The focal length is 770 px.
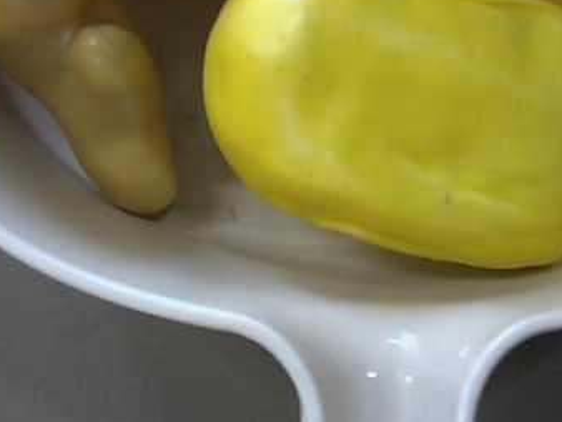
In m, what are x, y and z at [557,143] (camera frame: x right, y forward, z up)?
(0.055, 0.151, 0.013)

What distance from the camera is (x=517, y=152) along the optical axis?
0.151 m

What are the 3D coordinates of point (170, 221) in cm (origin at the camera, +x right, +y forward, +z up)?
(-2.7, 19.2, -0.3)

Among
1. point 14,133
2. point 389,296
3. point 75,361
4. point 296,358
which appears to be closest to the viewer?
point 296,358

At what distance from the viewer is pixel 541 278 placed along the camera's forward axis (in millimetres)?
163

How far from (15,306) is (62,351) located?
0.67 inches

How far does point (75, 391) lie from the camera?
0.207 meters

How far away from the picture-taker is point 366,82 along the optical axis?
0.485 ft

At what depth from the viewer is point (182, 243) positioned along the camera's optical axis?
18.3cm

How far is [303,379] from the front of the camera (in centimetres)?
13.6

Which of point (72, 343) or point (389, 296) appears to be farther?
point (72, 343)

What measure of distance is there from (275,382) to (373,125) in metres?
0.084

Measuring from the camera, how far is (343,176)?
15.2cm

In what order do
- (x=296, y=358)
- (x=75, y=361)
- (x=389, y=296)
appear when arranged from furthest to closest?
(x=75, y=361), (x=389, y=296), (x=296, y=358)

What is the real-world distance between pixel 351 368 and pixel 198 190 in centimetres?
7.4

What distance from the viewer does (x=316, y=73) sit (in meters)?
0.148

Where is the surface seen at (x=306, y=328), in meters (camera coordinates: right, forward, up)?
(0.005, 0.146, -0.022)

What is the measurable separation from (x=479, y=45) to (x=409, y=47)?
0.014 meters

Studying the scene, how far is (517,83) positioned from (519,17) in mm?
14

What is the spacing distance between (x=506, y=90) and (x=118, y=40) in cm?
8.0

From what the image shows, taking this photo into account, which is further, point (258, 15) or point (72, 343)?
point (72, 343)

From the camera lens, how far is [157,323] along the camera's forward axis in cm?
20.6
